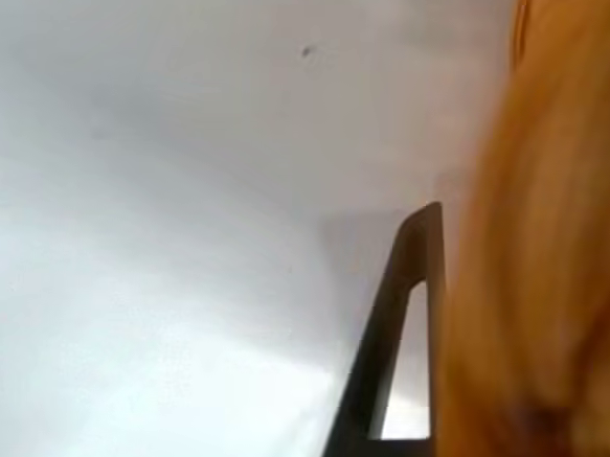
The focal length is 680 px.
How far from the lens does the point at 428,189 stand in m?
0.152

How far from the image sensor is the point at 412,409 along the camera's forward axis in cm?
22.0

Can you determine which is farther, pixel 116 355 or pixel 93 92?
pixel 116 355

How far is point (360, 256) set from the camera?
16.8cm

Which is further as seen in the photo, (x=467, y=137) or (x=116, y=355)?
(x=116, y=355)

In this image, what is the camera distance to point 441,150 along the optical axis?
14.4 centimetres

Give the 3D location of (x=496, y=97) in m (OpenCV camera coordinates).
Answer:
(0.039, -0.027, 0.133)

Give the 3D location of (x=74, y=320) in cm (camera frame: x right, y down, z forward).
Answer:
(-5.6, 2.3, 18.2)

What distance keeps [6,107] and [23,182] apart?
18mm

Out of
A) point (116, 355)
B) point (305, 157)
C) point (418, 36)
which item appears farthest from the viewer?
point (116, 355)

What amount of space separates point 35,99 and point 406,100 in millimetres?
68

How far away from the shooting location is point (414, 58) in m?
0.128

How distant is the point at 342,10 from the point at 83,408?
147mm

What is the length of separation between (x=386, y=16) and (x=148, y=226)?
72 millimetres

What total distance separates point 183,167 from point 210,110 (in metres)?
0.016

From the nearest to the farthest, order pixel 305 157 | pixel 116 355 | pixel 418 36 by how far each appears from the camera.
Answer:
pixel 418 36 < pixel 305 157 < pixel 116 355

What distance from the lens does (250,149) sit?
0.143 metres

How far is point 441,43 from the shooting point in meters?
0.125

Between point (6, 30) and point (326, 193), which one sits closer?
point (6, 30)

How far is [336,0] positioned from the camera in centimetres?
12.0

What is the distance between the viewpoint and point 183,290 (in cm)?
17.5

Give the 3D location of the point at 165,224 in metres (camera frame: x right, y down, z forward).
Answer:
(-0.029, -0.001, 0.158)

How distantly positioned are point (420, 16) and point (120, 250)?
87mm
